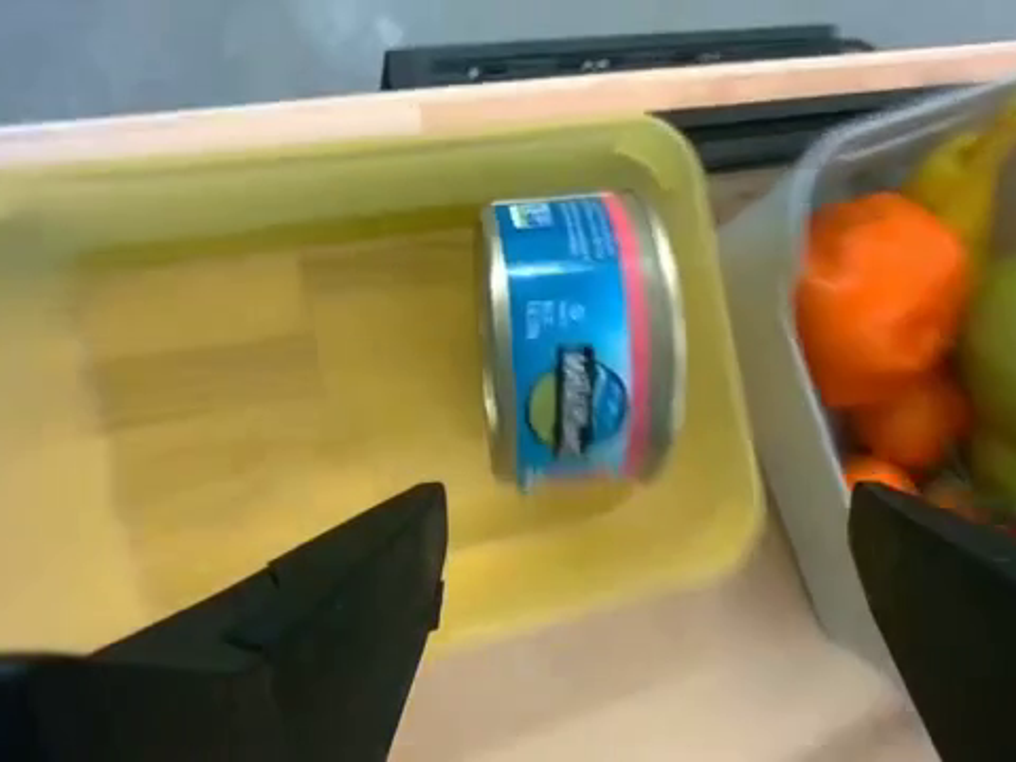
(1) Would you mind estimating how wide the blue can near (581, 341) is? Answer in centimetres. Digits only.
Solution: 4.4
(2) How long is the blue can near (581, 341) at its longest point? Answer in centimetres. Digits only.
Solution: 7.0
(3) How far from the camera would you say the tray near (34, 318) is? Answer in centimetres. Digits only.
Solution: 19.1
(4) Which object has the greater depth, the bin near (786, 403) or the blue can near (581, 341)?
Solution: bin
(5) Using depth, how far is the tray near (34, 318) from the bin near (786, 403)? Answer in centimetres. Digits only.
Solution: 22.3
